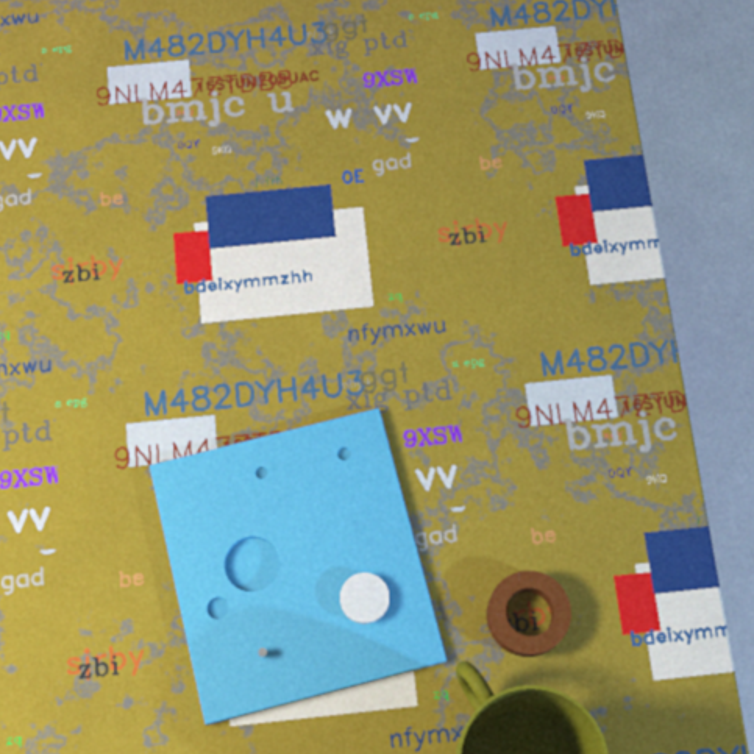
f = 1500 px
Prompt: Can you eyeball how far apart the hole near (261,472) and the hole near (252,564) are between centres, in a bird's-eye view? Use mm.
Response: 63 mm.

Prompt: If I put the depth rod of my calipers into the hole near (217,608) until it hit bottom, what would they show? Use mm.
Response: 5 mm.

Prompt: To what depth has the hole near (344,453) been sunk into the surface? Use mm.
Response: 4 mm.

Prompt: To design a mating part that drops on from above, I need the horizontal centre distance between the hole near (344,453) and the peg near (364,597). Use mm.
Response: 101 mm.

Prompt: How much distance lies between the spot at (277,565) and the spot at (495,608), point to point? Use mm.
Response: 150 mm.

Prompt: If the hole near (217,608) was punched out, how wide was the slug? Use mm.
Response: 15 mm.

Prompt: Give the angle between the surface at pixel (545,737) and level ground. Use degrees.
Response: 0°.

